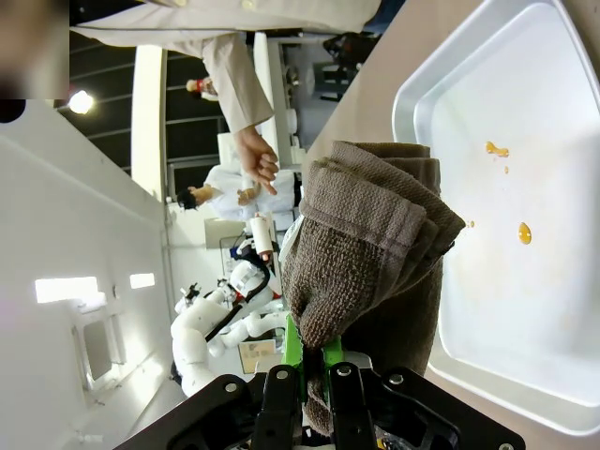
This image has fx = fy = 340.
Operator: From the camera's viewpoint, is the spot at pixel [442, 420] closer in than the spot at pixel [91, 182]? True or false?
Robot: true
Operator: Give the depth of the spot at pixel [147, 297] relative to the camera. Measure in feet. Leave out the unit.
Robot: 14.7
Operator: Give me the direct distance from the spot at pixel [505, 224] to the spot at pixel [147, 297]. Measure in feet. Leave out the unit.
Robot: 16.1
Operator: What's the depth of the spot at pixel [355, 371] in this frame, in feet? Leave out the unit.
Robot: 0.3
